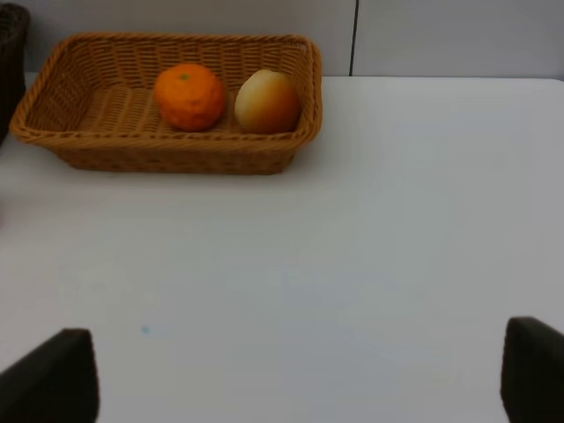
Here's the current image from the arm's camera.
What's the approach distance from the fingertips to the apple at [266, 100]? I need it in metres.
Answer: 0.429 m
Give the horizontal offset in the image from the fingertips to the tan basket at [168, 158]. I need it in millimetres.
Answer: left: 114 mm
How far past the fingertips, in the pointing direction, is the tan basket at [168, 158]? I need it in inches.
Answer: 16.2 in
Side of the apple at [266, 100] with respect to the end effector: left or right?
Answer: left
